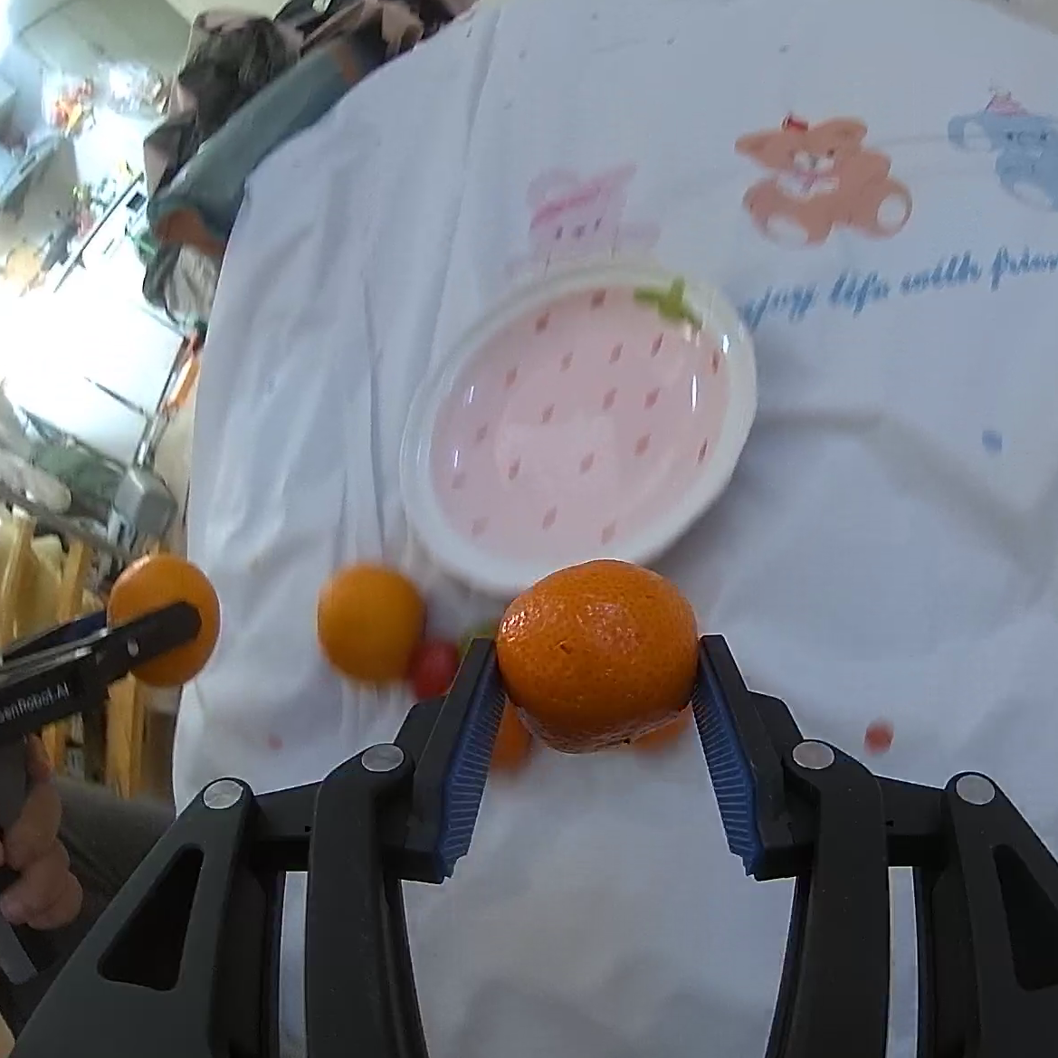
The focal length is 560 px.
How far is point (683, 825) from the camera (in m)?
0.191
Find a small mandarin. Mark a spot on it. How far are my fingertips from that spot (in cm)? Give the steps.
Where the fingertips would meet: pixel (603, 664), depth: about 12.9 cm
Small mandarin: pixel (598, 656), depth: about 9.8 cm
Ahead = object depth - fingertip depth = 9.8 - 12.9 = -3.1 cm
Right of the fingertips: about -0.1 cm
Down from the fingertips: about -1.0 cm
Straight-line distance = sqrt(ahead^2 + right^2 + down^2) = sqrt((-3.1)^2 + (-0.1)^2 + (-1.0)^2) = 3.3 cm
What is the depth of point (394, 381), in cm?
36.0
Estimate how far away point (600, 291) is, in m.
0.310
